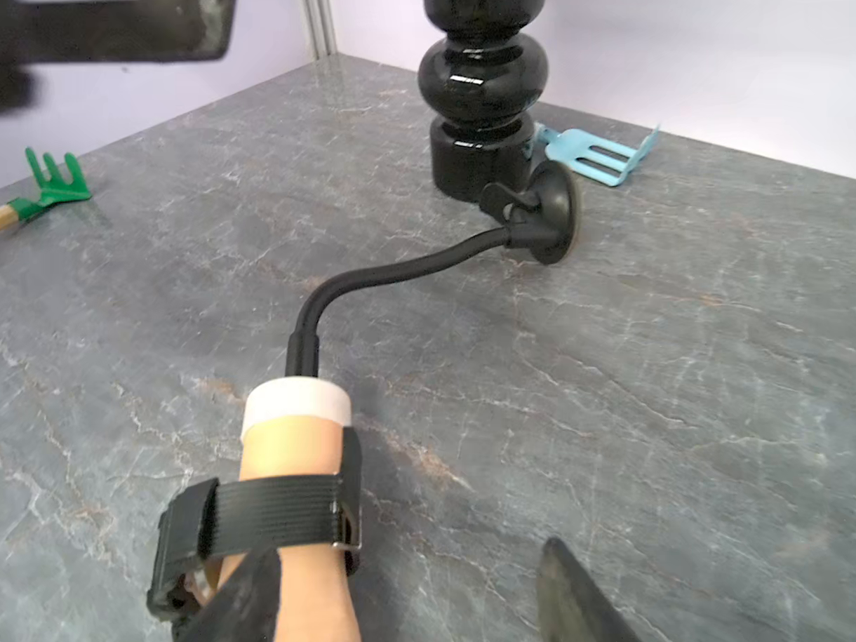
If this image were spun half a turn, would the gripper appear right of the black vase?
Yes.
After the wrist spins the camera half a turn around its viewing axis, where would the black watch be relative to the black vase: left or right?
Right.
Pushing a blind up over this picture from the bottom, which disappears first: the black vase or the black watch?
The black watch.
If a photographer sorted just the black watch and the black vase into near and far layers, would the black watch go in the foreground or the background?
The foreground.
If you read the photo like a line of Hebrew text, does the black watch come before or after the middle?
After.
